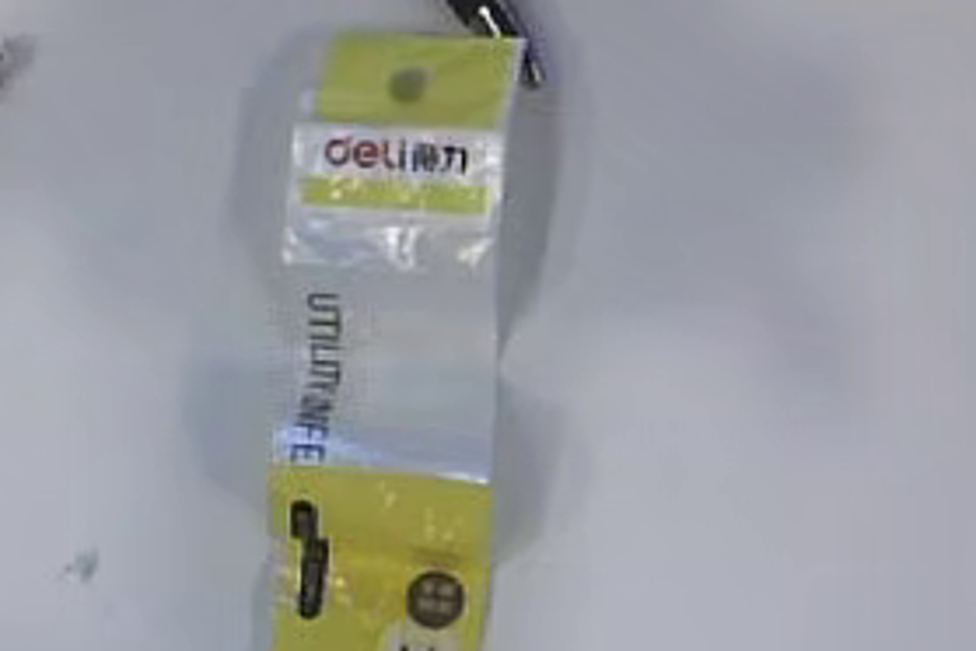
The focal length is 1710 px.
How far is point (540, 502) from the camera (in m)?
0.320
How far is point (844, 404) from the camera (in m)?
0.313
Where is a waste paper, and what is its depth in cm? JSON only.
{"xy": [386, 463], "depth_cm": 30.1}
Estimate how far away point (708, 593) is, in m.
0.318
